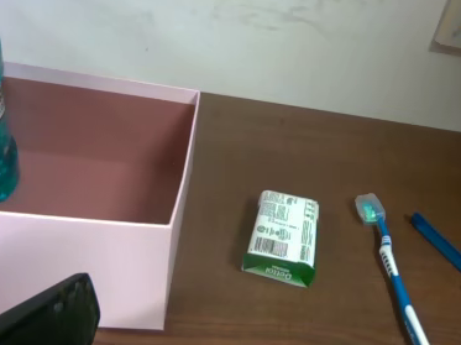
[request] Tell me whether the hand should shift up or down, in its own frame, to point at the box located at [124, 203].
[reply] down
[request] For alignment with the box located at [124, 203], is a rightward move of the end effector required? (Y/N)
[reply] N
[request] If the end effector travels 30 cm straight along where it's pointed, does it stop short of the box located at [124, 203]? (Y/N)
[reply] N
